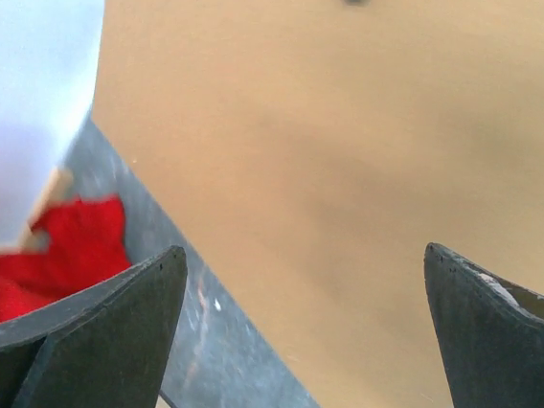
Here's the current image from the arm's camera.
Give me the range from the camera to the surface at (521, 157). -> Around 17 cm
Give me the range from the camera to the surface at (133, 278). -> Around 11 cm
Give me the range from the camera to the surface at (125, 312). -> Around 10 cm
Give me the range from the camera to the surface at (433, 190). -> Around 20 cm
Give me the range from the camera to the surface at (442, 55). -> Around 18 cm
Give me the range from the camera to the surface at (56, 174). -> Around 58 cm
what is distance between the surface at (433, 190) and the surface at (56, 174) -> Around 54 cm
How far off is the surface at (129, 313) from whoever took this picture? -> Around 11 cm
